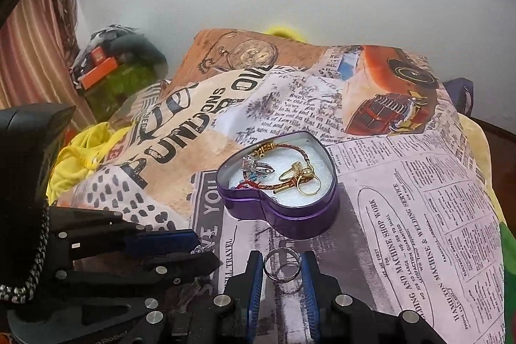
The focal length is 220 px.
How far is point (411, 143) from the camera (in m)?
0.219
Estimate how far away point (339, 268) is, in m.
0.143
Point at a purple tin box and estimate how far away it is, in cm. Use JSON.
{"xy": [304, 222], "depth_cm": 15.2}
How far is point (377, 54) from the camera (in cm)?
48.9
